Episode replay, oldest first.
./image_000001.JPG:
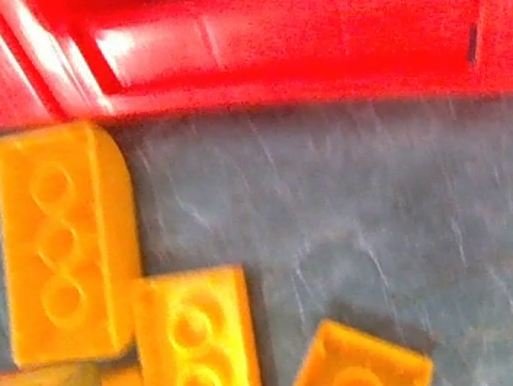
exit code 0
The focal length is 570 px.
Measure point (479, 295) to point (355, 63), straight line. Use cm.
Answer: Roughly 7.3 cm.
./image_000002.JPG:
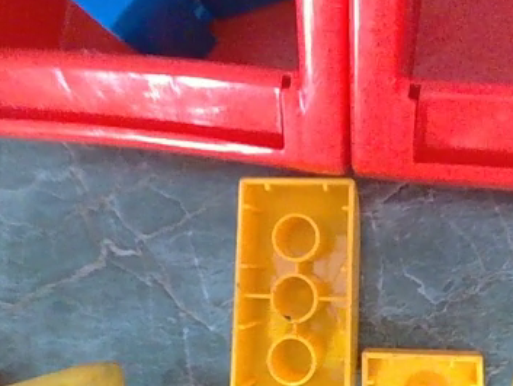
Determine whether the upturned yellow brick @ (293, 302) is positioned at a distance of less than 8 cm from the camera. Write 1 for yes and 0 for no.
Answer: 0
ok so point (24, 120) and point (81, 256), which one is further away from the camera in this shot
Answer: Point (81, 256) is the farther one.
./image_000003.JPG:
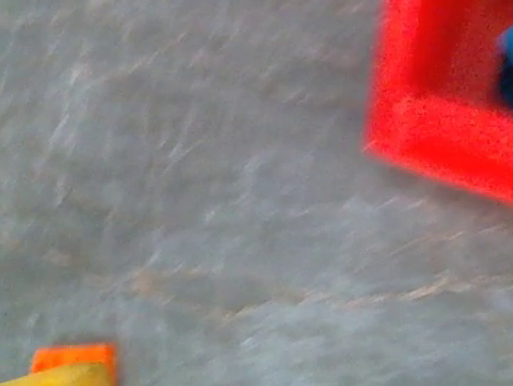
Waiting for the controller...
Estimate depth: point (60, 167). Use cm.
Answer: Close to 27.0 cm.
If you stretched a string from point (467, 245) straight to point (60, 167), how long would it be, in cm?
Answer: Looks like 18.2 cm.
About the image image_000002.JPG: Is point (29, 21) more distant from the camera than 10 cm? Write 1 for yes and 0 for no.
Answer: 1
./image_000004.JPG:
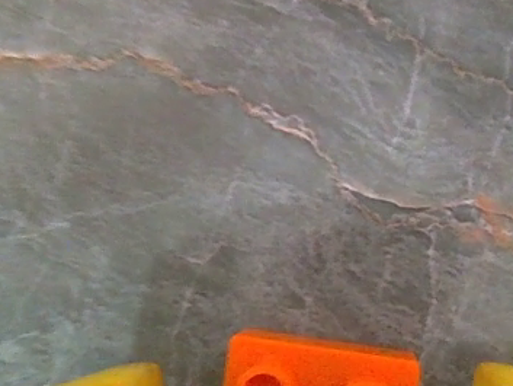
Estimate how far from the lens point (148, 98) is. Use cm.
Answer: About 11.4 cm from the camera.
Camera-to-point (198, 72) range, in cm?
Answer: The camera is 11.3 cm from point (198, 72).
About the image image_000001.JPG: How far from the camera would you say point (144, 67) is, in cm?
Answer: Somewhere near 14.2 cm.
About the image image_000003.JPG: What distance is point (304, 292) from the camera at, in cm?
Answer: 22.0 cm from the camera.
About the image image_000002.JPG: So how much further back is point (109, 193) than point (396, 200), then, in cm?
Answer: Roughly 2.6 cm farther from the camera.
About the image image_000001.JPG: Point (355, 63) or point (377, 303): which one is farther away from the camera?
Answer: Point (377, 303) sits farther back.
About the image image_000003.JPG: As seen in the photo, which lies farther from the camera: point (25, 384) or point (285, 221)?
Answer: Point (285, 221) lies farther out.
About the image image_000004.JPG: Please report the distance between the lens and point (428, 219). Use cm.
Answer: 10.1 cm, roughly.
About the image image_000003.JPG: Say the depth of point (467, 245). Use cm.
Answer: Depth: 20.3 cm.
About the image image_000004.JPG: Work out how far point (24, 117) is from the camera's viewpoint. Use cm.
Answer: About 11.9 cm.
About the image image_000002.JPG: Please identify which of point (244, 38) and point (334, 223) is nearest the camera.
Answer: The nearer one is point (334, 223).
